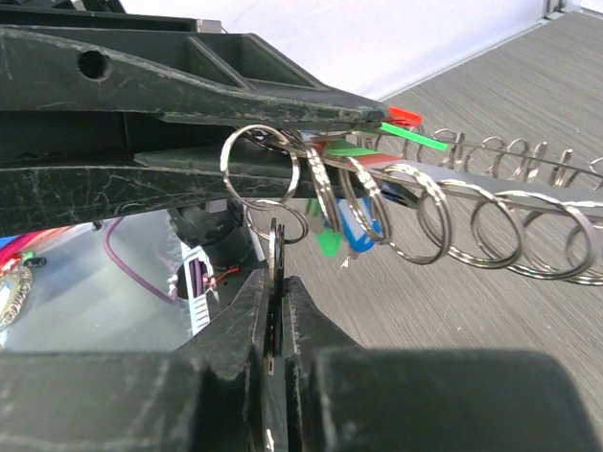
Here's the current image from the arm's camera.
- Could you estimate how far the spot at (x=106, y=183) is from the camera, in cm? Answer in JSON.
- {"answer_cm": 12.0}
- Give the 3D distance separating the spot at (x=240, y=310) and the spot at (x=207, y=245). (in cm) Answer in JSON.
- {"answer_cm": 48.3}
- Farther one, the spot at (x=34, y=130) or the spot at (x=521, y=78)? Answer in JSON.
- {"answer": "spot at (x=521, y=78)"}
